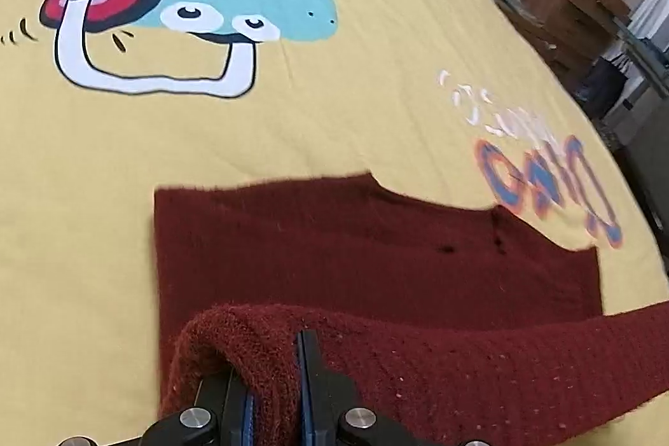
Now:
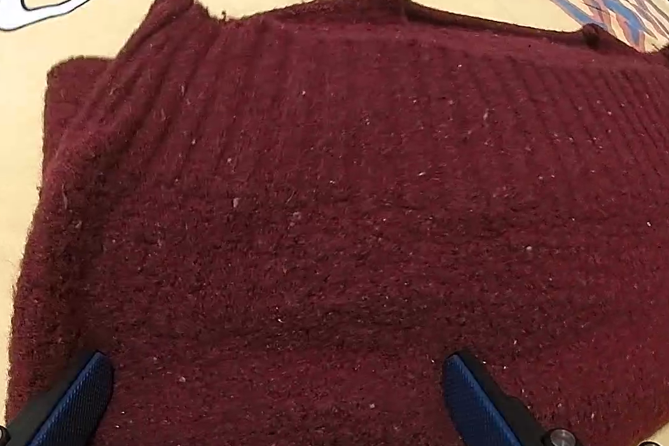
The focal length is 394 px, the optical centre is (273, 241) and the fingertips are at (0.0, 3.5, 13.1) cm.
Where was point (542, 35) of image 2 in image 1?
[459, 215]
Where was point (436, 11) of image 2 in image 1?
[392, 193]
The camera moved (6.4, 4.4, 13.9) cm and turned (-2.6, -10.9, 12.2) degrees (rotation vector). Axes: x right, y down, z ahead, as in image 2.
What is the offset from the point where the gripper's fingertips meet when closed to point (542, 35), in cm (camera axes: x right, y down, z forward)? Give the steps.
Same point in image 1: (459, 215)
Lens distortion: too large to triangulate
Estimated depth: about 18.6 cm
Right of the camera: about 17.6 cm
Down from the camera: about -13.4 cm
From the fingertips = (right, down, depth) - fingertips = (17.6, -13.4, 18.6) - (0.0, 3.5, 13.1) = (17.6, -16.9, 5.5) cm
Between the fingers? no
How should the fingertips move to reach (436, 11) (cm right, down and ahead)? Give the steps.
Same point in image 1: (392, 193)
Lens distortion: too large to triangulate
Estimated depth: about 18.4 cm
Right of the camera: about 9.4 cm
Down from the camera: about -13.2 cm
From the fingertips = (right, down, depth) - fingertips = (9.4, -13.2, 18.4) - (0.0, 3.5, 13.1) = (9.4, -16.7, 5.3) cm
Between the fingers? no
